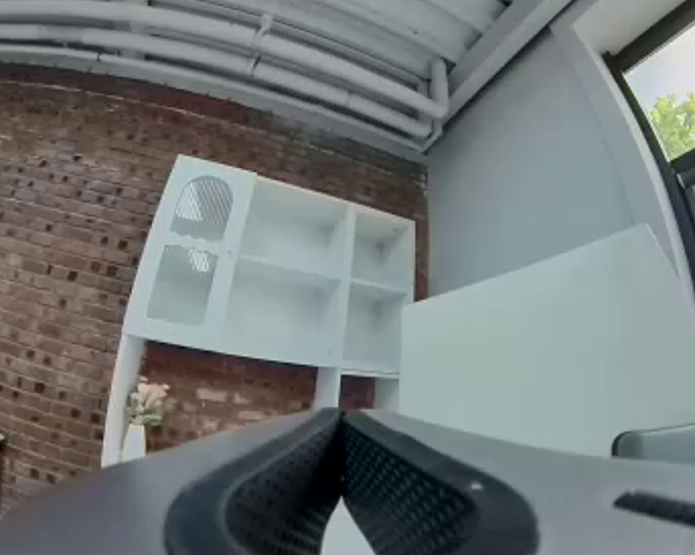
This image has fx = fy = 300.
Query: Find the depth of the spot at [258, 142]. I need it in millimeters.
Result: 1511 mm
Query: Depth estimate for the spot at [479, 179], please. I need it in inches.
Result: 58.9 in
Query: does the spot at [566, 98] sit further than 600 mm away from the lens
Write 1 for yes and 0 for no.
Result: 1
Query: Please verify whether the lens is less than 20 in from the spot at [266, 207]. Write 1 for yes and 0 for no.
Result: 0
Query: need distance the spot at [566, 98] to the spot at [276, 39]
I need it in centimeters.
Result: 130.5 cm
